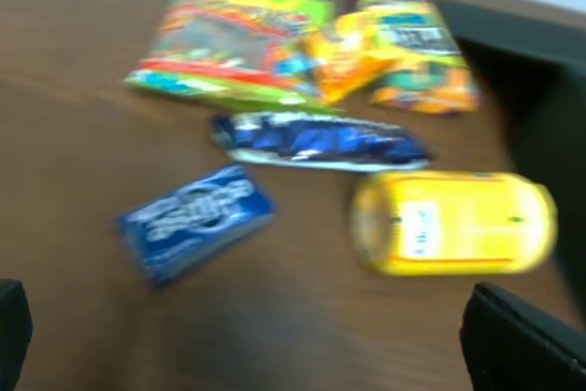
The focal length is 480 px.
Before I do anything, I need to know how wide the blue packet near <178, 228> is.
A. 39 mm
B. 21 mm
Answer: A
Tell me the distance from the viewpoint to the blue packet near <178, 228>.
A. 517 mm
B. 240 mm
Answer: B
